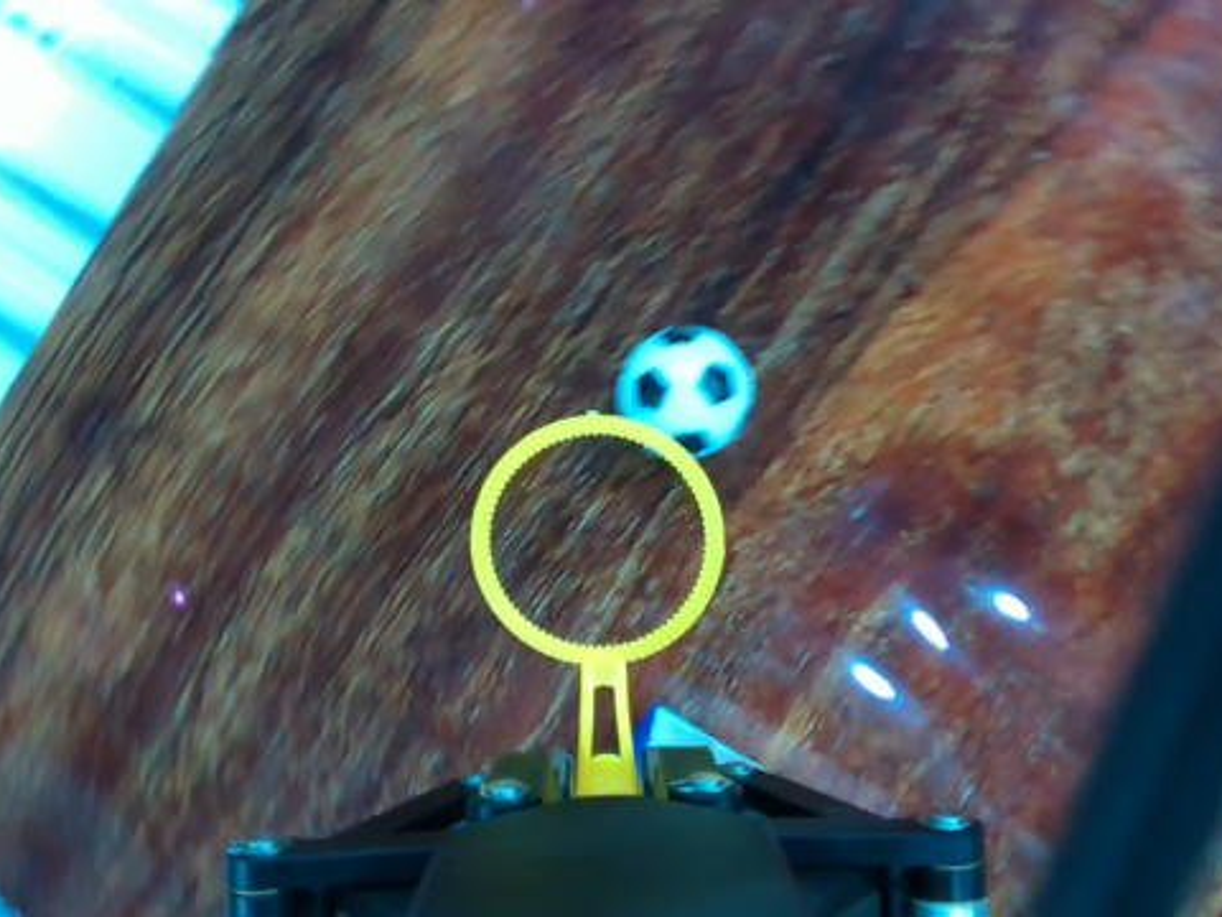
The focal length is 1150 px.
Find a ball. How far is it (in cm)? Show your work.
Pixel: (686, 385)
Endpoints: (633, 353), (746, 415)
Apparent size = sqrt((746 - 633)**2 + (415 - 353)**2) = 129 px
Actual size ~ 3.4 cm
Distance = focal length * actual size / apparent size = 1150 * 3.4 / 129 = 30.3 cm
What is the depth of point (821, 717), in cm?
33.8
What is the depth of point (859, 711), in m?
0.337
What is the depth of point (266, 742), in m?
0.344
